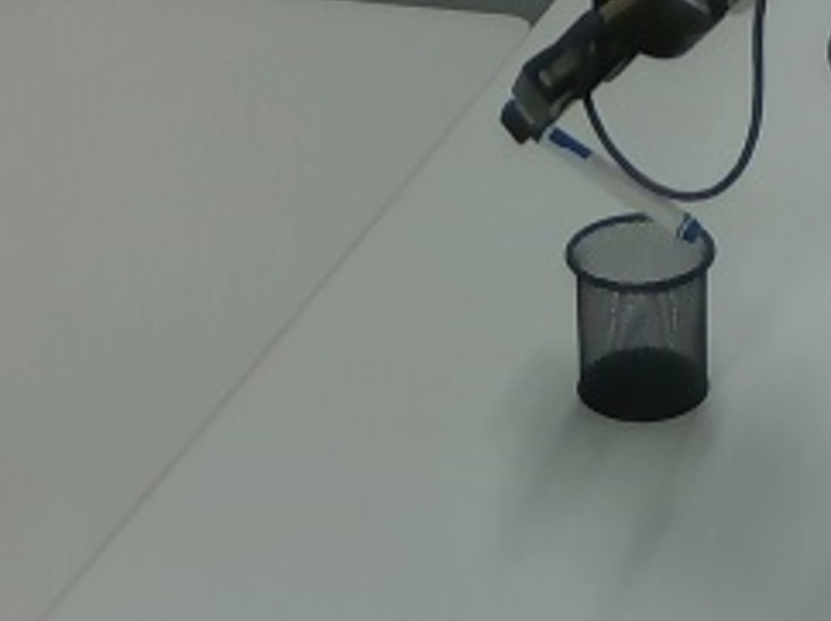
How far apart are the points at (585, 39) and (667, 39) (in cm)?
4.8
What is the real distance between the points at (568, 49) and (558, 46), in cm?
3.7
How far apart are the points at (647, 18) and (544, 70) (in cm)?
6.6
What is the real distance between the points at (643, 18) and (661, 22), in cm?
1.0
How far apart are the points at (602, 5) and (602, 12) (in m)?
0.004
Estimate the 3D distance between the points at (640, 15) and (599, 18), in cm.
2.7
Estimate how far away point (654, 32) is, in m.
1.132
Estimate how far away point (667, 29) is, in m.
1.129
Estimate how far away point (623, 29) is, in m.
1.137
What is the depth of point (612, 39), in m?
1.145
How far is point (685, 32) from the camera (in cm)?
113.1
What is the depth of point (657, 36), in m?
1.134
